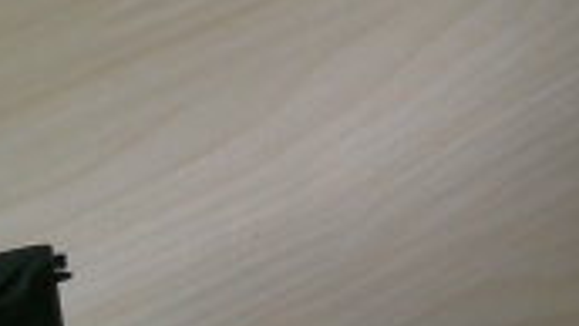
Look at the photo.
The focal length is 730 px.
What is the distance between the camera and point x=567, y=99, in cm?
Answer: 26.5
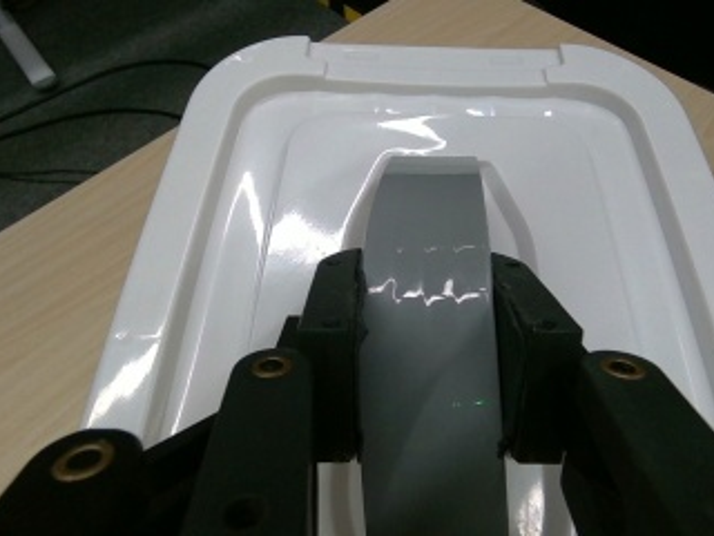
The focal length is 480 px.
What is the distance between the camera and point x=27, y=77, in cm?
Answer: 147.9
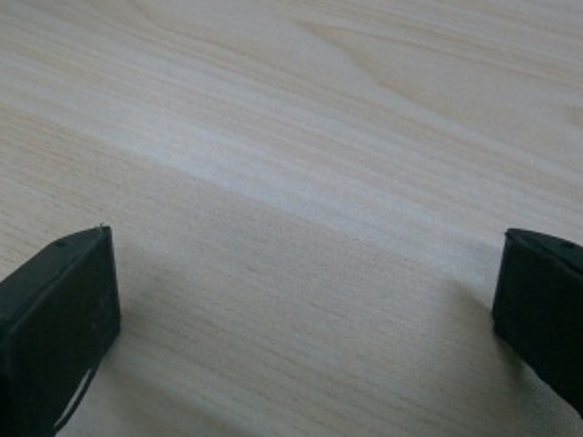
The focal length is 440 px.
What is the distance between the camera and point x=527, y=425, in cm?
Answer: 9.2
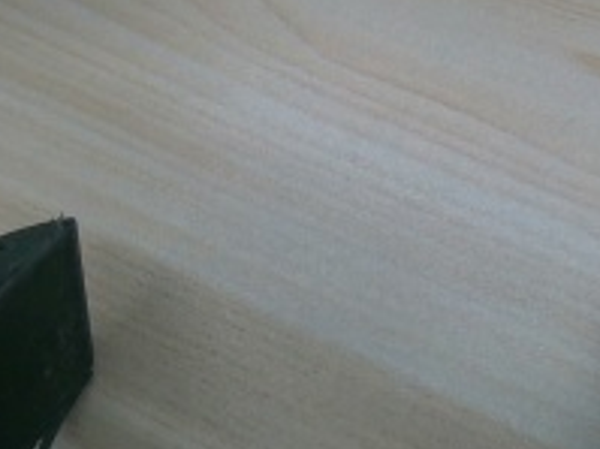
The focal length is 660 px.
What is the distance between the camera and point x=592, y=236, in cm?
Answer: 10.4
